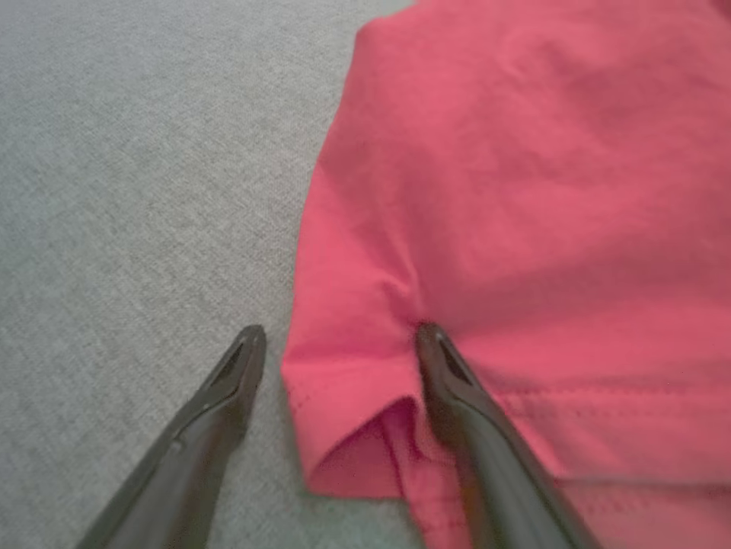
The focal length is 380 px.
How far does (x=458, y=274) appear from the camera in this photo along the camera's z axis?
97 millimetres

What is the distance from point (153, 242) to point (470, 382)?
0.332 ft

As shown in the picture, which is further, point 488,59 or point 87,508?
point 488,59

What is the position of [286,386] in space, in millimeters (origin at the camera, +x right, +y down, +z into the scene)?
(-19, 27, 88)

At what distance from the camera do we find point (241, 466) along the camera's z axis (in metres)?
0.083

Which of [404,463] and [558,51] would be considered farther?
[558,51]

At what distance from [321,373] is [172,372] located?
40 millimetres

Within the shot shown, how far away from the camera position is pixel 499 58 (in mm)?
105

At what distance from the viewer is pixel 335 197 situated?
0.355ft

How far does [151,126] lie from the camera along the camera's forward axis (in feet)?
0.478

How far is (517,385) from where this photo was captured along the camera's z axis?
0.292ft

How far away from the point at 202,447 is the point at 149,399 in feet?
0.108

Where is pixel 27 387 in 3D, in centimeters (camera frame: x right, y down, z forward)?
(-9.0, 3.0, 9.0)

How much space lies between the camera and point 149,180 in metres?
0.129

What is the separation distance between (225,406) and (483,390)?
5.4cm

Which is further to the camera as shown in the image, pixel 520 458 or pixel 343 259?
pixel 343 259

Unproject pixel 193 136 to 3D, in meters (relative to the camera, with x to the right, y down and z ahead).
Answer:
(-0.066, -0.053, 0.143)

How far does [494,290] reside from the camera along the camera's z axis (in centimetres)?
9.6

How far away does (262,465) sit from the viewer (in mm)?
81

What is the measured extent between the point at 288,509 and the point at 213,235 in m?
0.081
